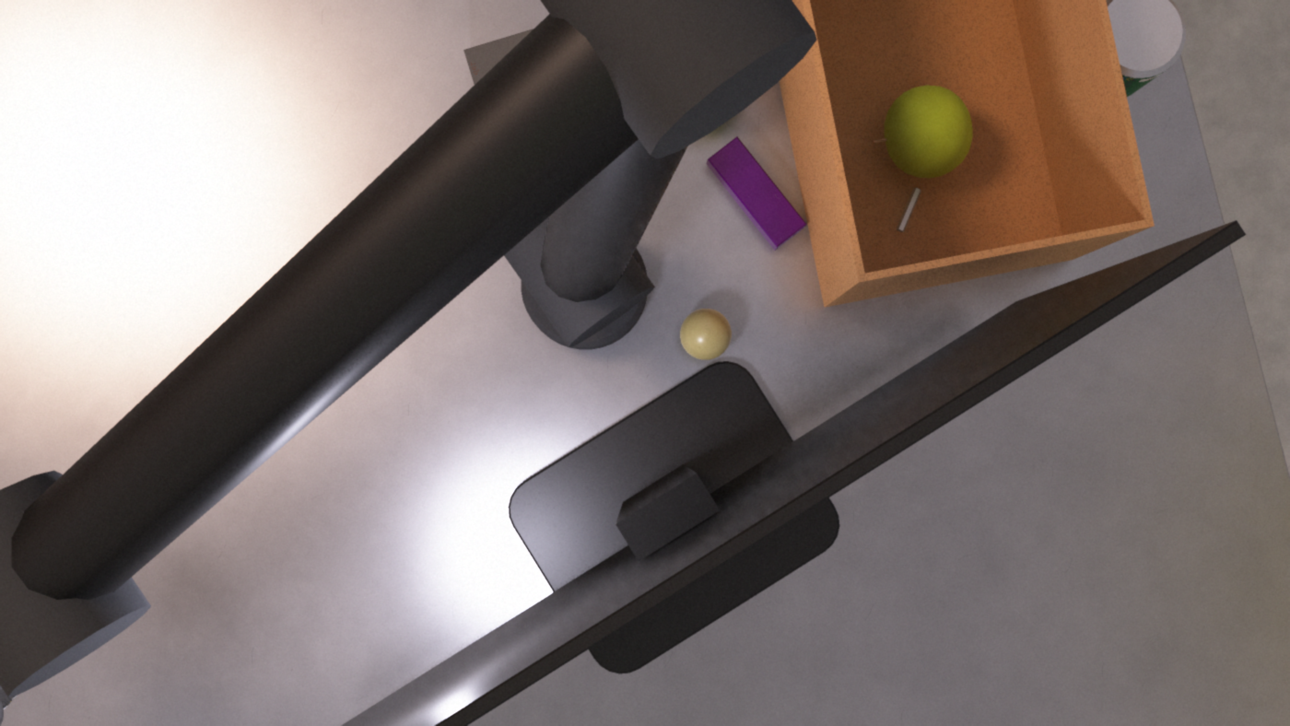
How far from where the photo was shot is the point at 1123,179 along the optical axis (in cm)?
91.4

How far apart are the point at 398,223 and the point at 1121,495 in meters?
0.728

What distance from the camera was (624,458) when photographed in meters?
1.041

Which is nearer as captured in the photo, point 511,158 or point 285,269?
point 511,158

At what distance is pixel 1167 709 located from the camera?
104.1cm

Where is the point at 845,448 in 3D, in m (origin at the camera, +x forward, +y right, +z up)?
(0.694, 0.104, -0.044)

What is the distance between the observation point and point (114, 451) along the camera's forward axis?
0.588 meters

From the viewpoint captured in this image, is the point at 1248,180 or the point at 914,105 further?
the point at 1248,180

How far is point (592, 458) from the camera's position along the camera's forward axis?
104.1cm

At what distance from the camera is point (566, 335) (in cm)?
92.9

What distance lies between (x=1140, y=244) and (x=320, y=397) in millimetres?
734

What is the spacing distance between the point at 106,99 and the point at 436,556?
1.467 ft

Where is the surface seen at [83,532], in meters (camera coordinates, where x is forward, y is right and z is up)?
(0.599, -0.250, -0.075)

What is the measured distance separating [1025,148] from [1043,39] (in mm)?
89

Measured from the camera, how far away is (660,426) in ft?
3.421

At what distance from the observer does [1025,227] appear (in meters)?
1.059

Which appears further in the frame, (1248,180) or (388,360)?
(1248,180)
